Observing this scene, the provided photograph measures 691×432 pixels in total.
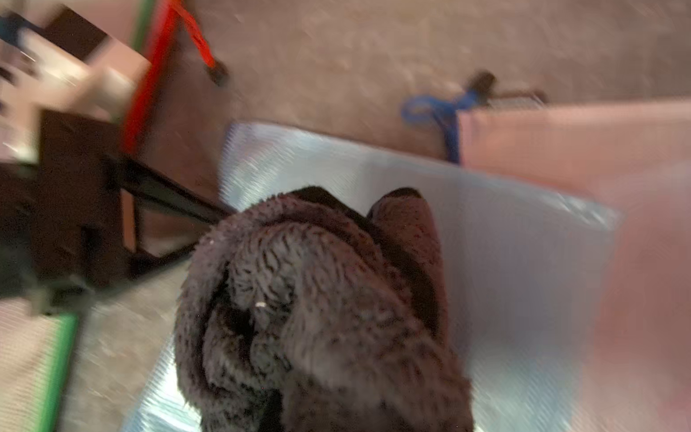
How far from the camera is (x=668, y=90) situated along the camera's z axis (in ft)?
0.622

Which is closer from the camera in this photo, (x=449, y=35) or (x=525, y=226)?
(x=525, y=226)

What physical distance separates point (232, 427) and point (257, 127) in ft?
0.590

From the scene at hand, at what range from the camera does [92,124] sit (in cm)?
12.4

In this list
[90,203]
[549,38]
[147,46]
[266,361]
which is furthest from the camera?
[147,46]

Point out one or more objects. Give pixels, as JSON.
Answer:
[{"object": "dark grey fluffy cloth", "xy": [318, 316]}]

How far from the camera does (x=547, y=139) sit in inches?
7.58

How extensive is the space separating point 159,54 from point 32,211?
184 millimetres

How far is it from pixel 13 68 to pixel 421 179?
0.751ft

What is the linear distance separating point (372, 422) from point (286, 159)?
17.5cm

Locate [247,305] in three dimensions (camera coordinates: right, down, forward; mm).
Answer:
(-27, 23, 81)

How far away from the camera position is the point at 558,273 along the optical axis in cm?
17.9

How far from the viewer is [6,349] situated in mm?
203

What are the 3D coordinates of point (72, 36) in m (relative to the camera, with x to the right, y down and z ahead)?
(-0.149, -0.091, 0.151)

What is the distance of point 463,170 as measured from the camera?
195 millimetres

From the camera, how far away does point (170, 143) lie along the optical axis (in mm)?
223

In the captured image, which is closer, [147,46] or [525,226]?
[525,226]

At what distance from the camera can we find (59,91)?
145 mm
